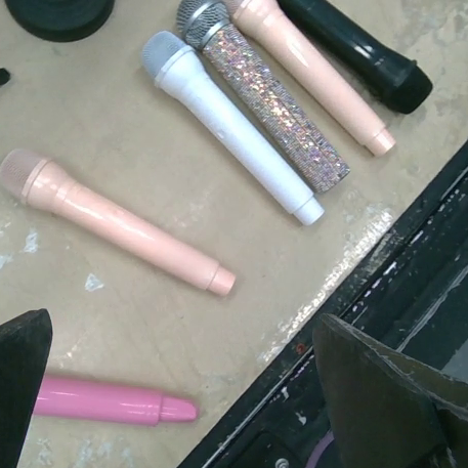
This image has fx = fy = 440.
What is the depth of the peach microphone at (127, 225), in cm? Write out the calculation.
Physical size ~ 23.1 cm
Opposite edges: (1, 164), (234, 277)
Apparent size = sqrt((234 - 1)**2 + (277 - 164)**2) = 259 px
Depth = focal length * physical size / apparent size = 440 * 23.1 / 259 = 39.2 cm
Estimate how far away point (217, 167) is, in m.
0.448
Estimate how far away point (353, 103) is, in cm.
44.0
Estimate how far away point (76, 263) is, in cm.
42.3
